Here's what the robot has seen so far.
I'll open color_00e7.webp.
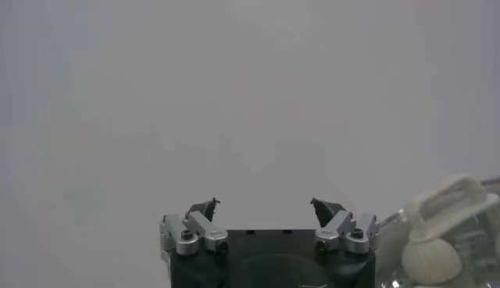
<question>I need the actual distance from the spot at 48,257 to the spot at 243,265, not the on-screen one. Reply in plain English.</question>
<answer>roughly 52.9 centimeters</answer>
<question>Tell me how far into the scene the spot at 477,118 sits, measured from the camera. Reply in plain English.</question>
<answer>Estimated at 52.1 centimeters.</answer>
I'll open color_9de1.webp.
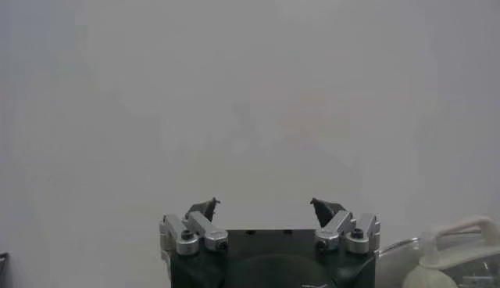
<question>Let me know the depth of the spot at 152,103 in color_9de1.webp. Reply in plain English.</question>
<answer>Roughly 43.9 centimeters from the viewpoint.</answer>
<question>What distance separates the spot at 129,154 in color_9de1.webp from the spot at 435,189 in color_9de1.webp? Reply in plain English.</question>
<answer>About 55.7 centimeters apart.</answer>
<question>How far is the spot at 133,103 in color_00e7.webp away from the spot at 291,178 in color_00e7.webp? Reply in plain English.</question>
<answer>Estimated: 32.9 centimeters.</answer>
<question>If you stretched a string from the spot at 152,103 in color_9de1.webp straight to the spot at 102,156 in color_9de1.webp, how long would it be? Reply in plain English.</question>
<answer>My estimate is 12.8 centimeters.</answer>
